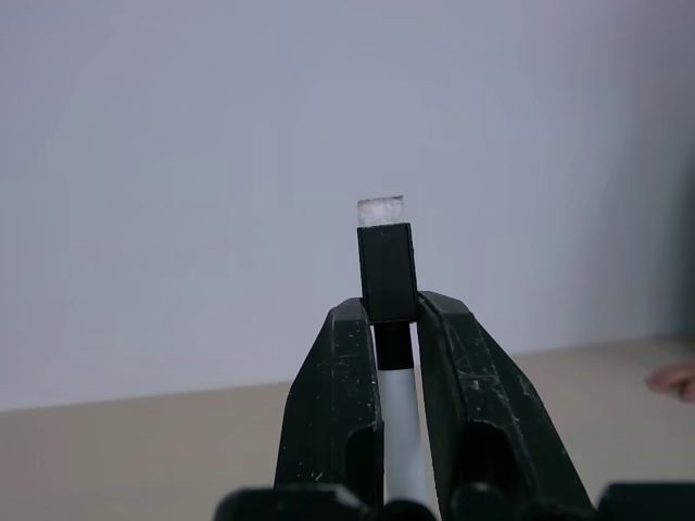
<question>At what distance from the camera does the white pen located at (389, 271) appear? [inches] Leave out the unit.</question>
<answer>3.9</answer>
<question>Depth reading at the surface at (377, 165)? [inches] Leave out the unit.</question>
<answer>22.9</answer>
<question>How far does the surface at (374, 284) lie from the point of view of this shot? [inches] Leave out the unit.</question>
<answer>3.9</answer>
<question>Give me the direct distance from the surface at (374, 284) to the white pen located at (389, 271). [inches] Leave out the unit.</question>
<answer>0.2</answer>
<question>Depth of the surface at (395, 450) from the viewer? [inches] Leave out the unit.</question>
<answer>3.7</answer>
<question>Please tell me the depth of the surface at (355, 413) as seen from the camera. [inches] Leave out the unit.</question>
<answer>2.4</answer>
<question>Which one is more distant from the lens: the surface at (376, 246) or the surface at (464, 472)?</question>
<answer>surface at (376, 246)</answer>
